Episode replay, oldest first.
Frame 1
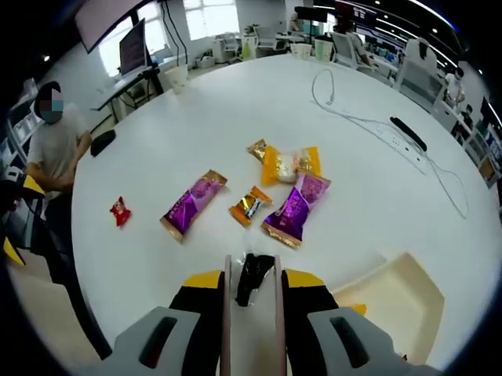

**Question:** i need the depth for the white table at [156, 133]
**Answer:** 28.7 centimetres.

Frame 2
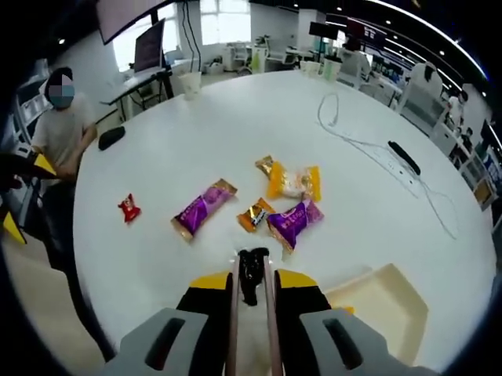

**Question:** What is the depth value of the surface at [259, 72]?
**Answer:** 296.7 centimetres.

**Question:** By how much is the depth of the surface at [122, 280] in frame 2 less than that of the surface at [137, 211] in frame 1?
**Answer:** 4.7 centimetres.

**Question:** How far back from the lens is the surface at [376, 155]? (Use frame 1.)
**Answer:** 20.9 centimetres.

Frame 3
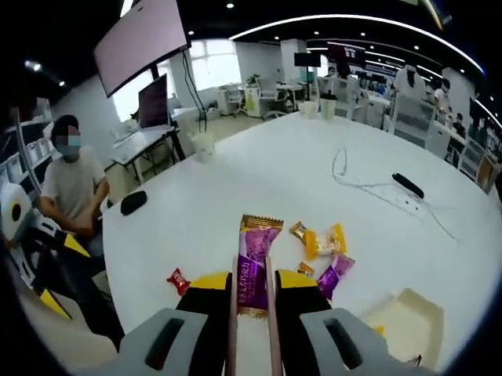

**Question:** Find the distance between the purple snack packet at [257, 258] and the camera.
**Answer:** 12.4 centimetres.

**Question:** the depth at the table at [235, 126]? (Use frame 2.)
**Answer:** 32.4 centimetres.

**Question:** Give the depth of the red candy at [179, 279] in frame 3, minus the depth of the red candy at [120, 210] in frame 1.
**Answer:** 4.2 centimetres.

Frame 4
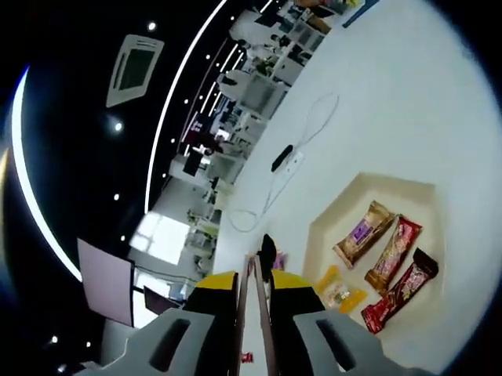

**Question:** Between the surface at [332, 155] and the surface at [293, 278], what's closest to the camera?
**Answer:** The surface at [293, 278].

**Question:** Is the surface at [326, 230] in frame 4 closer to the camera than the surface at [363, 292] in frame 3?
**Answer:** Yep.

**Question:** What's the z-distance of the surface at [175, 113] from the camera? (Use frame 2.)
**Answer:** 38.8 centimetres.

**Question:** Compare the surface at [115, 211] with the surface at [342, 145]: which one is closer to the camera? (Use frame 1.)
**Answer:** The surface at [115, 211].

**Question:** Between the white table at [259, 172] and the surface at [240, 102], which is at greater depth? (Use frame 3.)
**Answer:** The surface at [240, 102].

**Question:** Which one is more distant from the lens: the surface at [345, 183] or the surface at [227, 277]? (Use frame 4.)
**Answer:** The surface at [345, 183].

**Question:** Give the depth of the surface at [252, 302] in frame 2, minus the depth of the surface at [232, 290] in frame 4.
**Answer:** 4.2 centimetres.

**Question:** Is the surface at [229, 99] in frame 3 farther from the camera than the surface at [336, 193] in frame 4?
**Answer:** Yep.

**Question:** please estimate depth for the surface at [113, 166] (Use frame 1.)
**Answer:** 25.2 centimetres.

